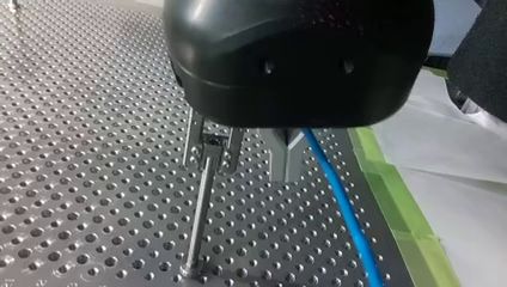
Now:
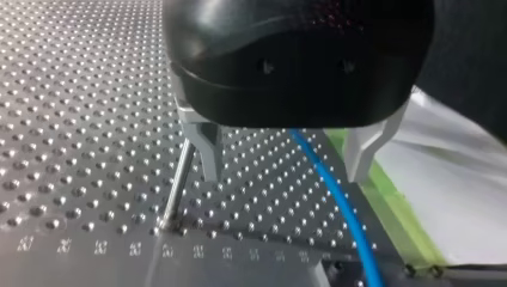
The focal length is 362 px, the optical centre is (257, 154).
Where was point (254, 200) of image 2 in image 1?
[275, 246]
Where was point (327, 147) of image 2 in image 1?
[360, 187]
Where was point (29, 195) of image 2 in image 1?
[77, 244]
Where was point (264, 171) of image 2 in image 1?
[290, 215]
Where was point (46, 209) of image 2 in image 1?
[89, 257]
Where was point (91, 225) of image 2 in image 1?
[125, 272]
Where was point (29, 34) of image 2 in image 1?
[92, 87]
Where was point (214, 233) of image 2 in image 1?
[232, 281]
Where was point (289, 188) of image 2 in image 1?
[313, 232]
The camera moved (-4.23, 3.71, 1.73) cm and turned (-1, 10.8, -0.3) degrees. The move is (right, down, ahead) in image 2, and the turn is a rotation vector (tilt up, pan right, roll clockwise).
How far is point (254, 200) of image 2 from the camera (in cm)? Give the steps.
Match in image 1: (275, 246)
Lens distortion: small
With the camera's turn undone = (275, 246) rotated by (1, -10.8, 0.3) degrees = (206, 240)
Parallax in x = 206 - 254 = -48 px
Pixels from centre = 206 - 257 = -51 px
Depth = (focal length · move right - pixels from centre · move ahead) / parallax = (362 · (-4.23) - (-51) · 1.73) / (-48) = (-1531.26 - (-88.23)) / (-48) = -1443.03 / (-48) = 30.1 cm
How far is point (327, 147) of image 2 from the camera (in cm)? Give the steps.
Match in image 1: (360, 187)
Lens distortion: small
With the camera's turn undone = (360, 187) rotated by (1, -10.8, 0.3) degrees = (289, 180)
Parallax in x = 289 - 327 = -38 px
Pixels from centre = 289 - 257 = 32 px
Depth = (focal length · move right - pixels from centre · move ahead) / parallax = (362 · (-4.23) - 32 · 1.73) / (-38) = (-1531.26 - 55.36) / (-38) = -1586.62 / (-38) = 41.8 cm
